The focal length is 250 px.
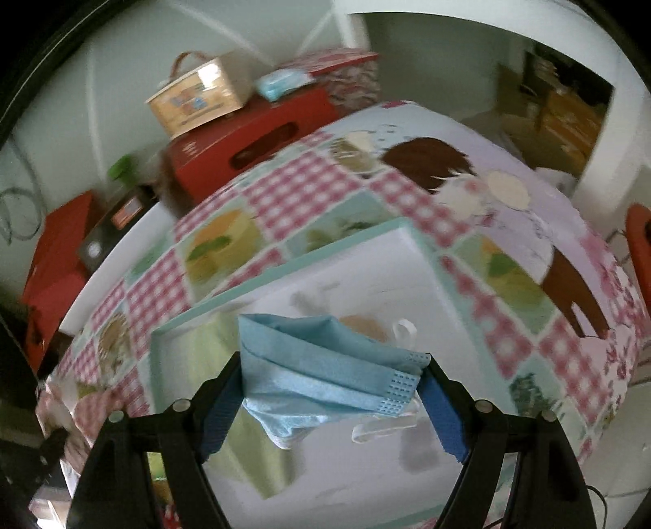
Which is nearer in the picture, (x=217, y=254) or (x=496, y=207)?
(x=496, y=207)

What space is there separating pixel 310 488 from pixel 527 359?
210 millimetres

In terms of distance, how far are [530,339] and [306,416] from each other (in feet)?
0.64

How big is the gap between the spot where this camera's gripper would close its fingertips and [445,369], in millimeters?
104

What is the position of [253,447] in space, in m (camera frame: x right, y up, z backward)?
(-0.064, -0.135, -0.173)

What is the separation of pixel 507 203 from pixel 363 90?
1.577ft

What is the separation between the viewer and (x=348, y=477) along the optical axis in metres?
0.15

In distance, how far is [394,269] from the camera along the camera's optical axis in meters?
0.22

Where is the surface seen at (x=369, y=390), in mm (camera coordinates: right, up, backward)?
(15, -41, -92)

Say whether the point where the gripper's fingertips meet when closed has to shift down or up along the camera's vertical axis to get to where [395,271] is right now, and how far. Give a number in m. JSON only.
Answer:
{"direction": "up", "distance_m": 0.051}

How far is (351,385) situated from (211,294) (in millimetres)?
221

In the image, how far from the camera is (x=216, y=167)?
0.38m

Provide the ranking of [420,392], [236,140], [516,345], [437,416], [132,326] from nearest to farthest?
[437,416]
[420,392]
[516,345]
[132,326]
[236,140]

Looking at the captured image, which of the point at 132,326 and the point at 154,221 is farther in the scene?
the point at 154,221

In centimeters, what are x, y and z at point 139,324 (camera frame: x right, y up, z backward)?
(-26.5, -5.3, -27.1)

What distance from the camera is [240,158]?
1.289ft

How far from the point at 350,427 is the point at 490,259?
19.4 centimetres

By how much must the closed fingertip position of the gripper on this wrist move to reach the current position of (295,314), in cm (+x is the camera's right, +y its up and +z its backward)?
(-3.2, 1.1, -9.5)

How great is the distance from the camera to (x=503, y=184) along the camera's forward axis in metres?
0.23

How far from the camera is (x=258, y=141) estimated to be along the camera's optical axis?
1.292ft

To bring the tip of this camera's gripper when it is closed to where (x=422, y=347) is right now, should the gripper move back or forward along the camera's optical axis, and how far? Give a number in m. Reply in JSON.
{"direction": "forward", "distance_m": 0.058}

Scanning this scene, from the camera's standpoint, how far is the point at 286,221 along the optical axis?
0.914 ft

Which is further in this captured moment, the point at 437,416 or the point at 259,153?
the point at 259,153

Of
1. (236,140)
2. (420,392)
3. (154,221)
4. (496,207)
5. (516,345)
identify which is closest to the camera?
(420,392)

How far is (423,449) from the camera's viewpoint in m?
0.15

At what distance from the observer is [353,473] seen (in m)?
0.15

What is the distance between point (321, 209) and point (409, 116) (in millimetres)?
237
